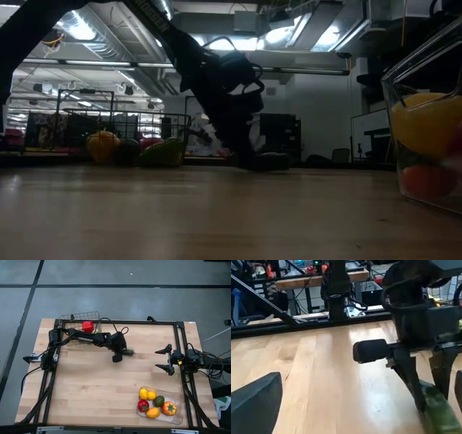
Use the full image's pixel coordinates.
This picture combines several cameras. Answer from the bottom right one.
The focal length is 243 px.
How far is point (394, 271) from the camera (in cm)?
34.1
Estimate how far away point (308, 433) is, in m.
0.334
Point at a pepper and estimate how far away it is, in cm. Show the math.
Position in the image: (438, 420)
Edges: (422, 423), (451, 408)
Size in the image = √((451 - 422)² + (423 - 408)²) = 33 px
Physical size ≈ 4.2 cm
Distance = focal length · physical size / size in the image = 243 · 4.2 / 33 = 30.9 cm
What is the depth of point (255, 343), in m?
0.736
